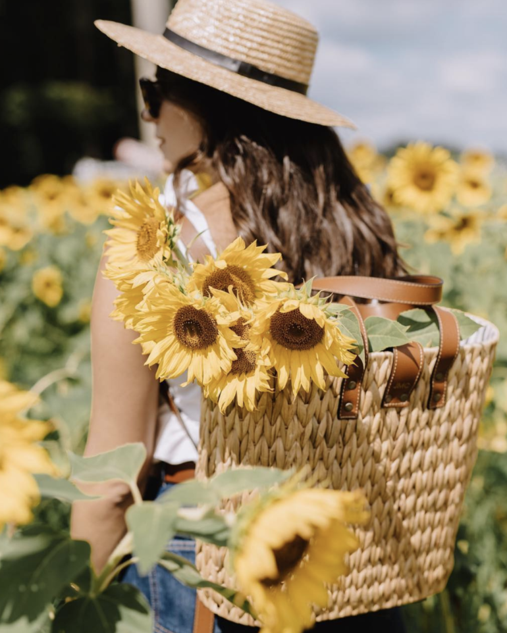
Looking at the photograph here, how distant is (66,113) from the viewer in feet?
44.9

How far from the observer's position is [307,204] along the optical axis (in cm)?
106

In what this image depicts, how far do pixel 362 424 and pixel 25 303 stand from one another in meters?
2.79

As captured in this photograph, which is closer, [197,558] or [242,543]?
[242,543]

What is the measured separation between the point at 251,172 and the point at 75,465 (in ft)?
1.98

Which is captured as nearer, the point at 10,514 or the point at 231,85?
the point at 10,514

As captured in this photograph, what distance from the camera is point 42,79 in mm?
16341

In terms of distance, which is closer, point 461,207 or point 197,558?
point 197,558

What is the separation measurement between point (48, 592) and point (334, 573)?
0.20 metres

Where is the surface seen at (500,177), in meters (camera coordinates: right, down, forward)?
(1.13, -0.64, 3.07)

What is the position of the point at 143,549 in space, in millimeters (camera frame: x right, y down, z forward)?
(-69, 146, 421)

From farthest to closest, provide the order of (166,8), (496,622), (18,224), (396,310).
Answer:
(166,8)
(18,224)
(496,622)
(396,310)

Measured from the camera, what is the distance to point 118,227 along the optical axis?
83 cm

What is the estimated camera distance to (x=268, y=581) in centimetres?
51

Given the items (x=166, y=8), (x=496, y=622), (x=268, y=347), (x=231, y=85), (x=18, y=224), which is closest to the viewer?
(x=268, y=347)

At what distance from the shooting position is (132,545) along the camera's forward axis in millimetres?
469

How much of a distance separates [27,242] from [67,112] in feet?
37.2

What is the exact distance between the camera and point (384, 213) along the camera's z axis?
3.88 feet

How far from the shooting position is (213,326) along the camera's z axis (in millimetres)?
699

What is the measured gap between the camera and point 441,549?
0.89m

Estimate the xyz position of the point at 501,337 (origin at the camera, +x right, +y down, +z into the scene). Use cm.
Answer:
(72, 6, 195)

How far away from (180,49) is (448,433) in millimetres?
700

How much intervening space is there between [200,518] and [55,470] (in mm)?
158
